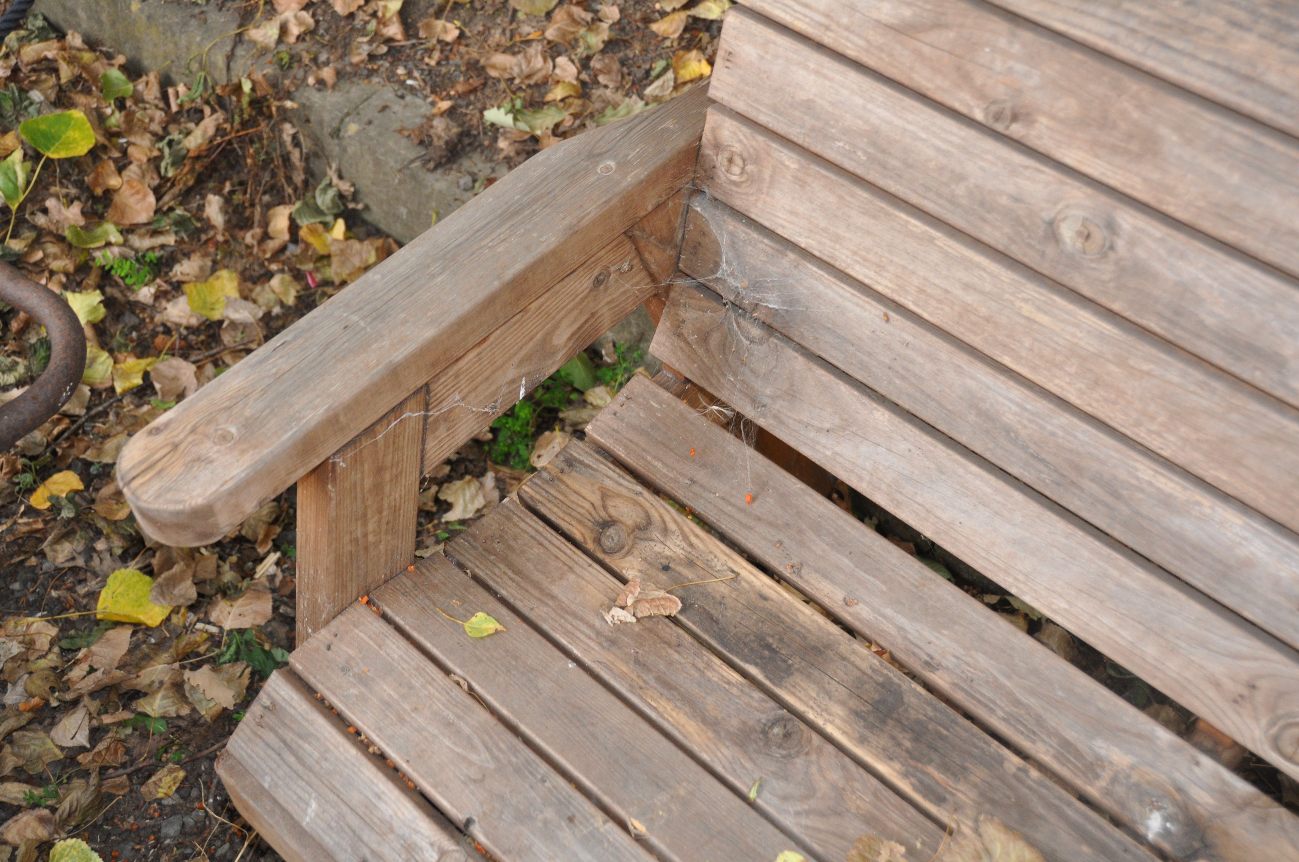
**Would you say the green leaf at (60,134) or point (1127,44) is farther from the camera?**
Probably the green leaf at (60,134).

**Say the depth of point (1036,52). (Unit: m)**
It's 0.693 m away.

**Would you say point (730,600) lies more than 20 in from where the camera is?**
yep

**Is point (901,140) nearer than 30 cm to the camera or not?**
nope

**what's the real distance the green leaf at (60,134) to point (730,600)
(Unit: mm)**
Roughly 806 mm.

